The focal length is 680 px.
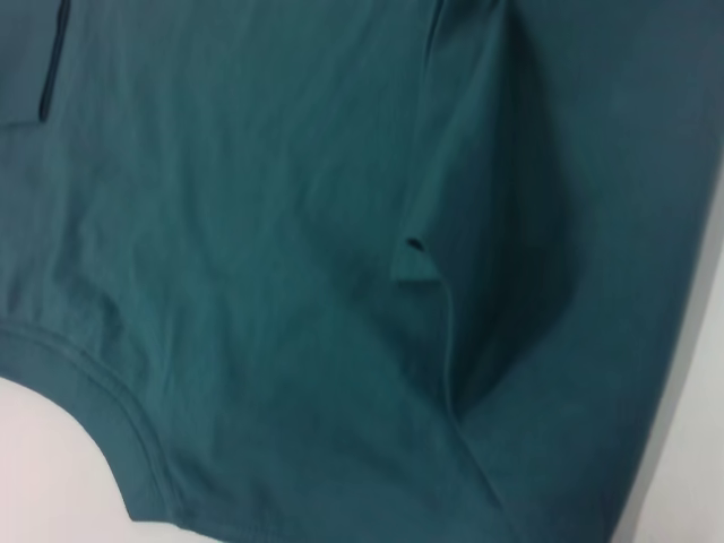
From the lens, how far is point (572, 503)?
0.647 feet

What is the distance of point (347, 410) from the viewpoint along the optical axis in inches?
9.43

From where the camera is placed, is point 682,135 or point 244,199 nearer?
point 682,135

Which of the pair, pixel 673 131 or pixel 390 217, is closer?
pixel 673 131

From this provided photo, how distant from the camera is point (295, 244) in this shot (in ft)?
0.872

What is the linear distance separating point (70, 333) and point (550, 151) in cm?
23.0

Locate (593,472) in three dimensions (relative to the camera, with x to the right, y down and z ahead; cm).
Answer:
(6.4, 5.7, 19.7)

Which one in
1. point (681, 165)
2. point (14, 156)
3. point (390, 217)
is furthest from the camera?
point (14, 156)

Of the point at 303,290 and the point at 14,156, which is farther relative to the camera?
the point at 14,156

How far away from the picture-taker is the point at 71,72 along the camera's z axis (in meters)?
0.364

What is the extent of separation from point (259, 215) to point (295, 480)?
0.342ft

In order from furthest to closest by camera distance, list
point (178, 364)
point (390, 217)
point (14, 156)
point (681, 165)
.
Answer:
point (14, 156) → point (178, 364) → point (390, 217) → point (681, 165)

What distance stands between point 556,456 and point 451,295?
0.185 feet

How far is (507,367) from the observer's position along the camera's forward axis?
21.5 centimetres

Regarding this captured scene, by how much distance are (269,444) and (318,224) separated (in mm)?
84

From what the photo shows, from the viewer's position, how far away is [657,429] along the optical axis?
0.194 metres

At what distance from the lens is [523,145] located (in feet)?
0.742

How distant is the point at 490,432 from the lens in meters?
0.213

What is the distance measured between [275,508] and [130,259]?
5.22 inches

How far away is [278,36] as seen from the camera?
297 millimetres

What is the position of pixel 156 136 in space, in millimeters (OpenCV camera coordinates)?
(-98, -64, 320)

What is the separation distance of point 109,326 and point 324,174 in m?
0.124

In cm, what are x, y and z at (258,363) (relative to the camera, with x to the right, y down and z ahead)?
(-4.2, 3.4, 26.2)
